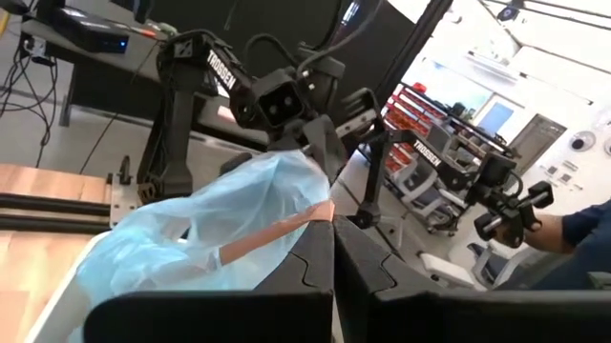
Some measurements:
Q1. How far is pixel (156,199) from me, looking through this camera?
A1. 0.613 m.

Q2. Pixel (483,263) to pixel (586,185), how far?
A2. 1.033 m.

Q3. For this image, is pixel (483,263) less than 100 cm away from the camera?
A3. Nope.

